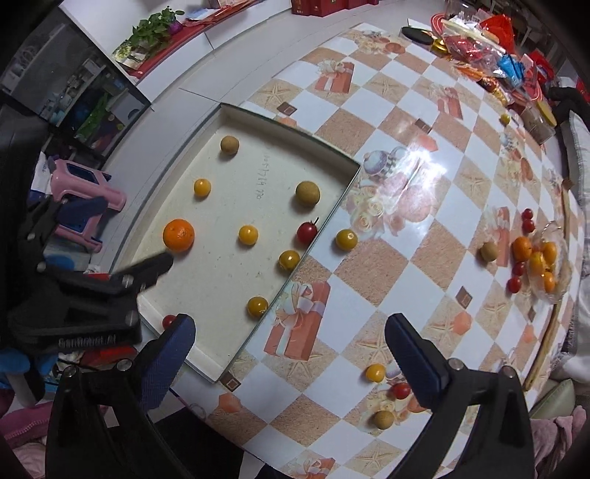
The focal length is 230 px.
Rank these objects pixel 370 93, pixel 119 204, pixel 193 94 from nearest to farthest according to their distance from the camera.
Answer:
1. pixel 370 93
2. pixel 119 204
3. pixel 193 94

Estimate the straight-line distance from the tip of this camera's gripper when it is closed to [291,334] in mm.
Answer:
127

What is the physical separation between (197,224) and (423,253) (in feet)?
0.909

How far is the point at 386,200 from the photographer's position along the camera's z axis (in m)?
0.250

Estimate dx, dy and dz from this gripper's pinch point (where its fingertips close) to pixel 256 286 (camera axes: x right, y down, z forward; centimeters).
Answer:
(-3.8, 0.3, 12.2)

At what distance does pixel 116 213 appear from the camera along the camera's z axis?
38.90 inches

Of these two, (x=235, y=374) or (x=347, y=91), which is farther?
(x=347, y=91)

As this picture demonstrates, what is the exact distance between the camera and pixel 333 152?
23.4 cm

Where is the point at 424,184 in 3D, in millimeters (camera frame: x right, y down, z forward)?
(174, -87, 246)

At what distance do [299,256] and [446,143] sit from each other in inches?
10.86

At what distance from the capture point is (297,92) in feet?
0.934

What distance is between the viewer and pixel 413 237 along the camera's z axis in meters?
0.240

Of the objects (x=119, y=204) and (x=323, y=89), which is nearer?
(x=323, y=89)

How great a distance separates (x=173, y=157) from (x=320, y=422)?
38.5 cm

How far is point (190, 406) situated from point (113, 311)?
0.788 feet

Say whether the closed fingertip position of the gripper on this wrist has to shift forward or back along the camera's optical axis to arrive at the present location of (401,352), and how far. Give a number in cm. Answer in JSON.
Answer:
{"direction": "back", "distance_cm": 4.1}

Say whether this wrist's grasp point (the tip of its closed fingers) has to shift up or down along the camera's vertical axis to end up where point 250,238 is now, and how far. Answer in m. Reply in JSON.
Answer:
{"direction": "up", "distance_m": 0.051}

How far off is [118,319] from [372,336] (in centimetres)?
23.8

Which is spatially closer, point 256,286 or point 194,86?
point 256,286

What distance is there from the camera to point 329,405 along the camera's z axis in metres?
0.224

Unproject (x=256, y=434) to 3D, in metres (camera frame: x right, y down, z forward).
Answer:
(-0.043, 0.242, 0.227)

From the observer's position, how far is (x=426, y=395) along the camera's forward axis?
6.3 centimetres

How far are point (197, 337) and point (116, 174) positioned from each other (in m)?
1.351

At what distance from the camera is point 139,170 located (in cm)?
100.3

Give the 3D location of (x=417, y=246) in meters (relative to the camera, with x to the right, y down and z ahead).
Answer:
(0.150, -0.006, 0.237)

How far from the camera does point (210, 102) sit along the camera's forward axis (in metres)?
0.996

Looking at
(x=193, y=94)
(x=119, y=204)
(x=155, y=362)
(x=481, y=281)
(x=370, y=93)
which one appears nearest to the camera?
(x=155, y=362)
